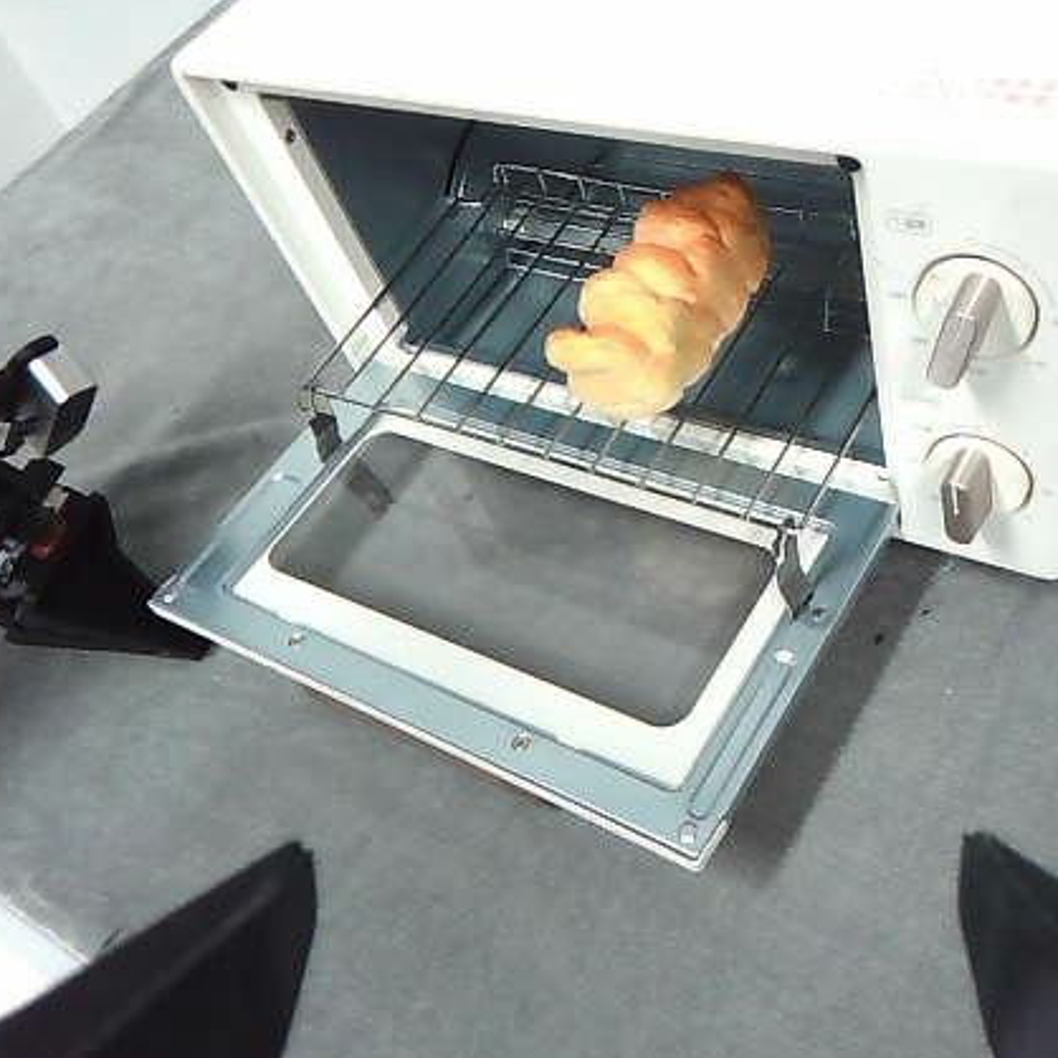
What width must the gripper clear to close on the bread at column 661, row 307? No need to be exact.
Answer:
5 cm
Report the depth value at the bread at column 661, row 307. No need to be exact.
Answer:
42 cm
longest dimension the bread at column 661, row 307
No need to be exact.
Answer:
11 cm
